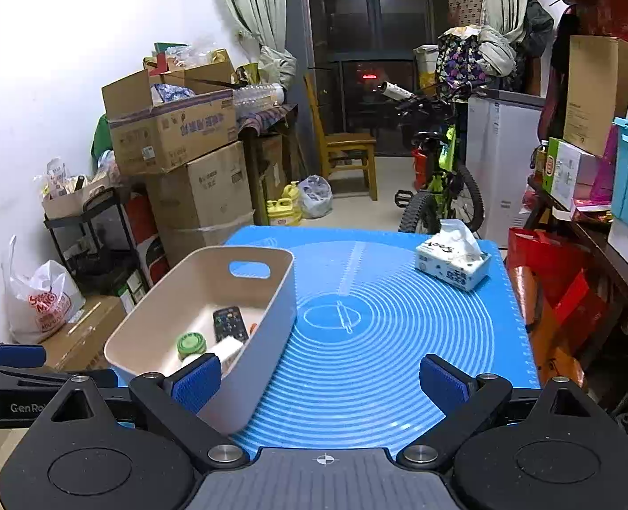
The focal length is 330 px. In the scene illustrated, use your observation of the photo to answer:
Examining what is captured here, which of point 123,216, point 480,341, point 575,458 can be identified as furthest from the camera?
point 123,216

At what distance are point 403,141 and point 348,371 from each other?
10.396 ft

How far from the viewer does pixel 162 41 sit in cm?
161.3

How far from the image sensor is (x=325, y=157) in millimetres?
2162

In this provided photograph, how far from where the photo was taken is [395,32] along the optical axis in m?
2.613

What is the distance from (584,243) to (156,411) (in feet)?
3.587

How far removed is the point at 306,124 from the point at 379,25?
1.447 meters

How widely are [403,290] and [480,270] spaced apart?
15.7 centimetres

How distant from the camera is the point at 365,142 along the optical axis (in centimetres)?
210.6

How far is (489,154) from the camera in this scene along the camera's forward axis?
146.6 cm

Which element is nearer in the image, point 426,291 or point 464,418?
point 464,418

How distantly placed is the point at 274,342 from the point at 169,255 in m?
1.063

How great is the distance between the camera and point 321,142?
211.5 cm

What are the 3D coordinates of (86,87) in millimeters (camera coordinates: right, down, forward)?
(-1108, -840, 1180)

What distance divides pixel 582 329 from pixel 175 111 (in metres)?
1.470

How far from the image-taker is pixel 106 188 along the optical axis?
1.044m

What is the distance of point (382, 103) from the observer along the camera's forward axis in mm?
3032

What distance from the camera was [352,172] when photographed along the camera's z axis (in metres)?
2.851

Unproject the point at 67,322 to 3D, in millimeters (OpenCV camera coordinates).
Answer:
(-934, 231, 976)

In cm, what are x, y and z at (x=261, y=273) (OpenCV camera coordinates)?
(-9.9, 3.4, 61.8)

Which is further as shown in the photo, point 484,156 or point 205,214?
point 484,156

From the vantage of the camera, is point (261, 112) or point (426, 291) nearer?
point (426, 291)

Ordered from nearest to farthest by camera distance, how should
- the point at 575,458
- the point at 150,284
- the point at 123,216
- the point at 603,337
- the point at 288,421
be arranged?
1. the point at 575,458
2. the point at 288,421
3. the point at 603,337
4. the point at 123,216
5. the point at 150,284
